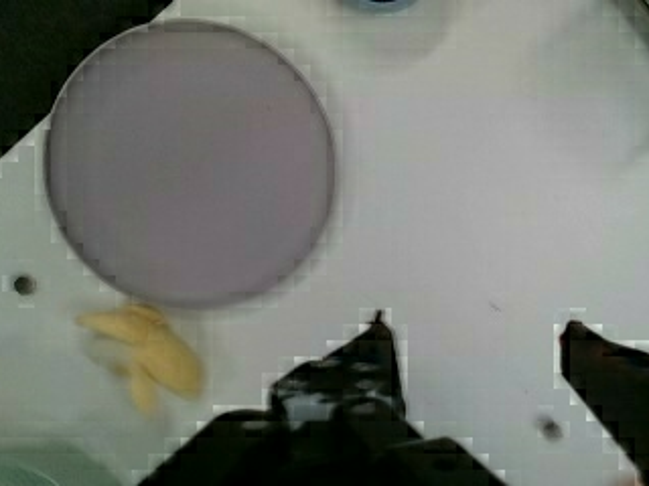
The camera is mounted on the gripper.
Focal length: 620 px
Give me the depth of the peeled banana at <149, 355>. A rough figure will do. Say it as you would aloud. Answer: fifty-two centimetres
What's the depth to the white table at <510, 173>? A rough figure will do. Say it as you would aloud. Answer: fifty centimetres
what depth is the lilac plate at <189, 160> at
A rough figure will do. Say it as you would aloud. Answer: fifty-one centimetres
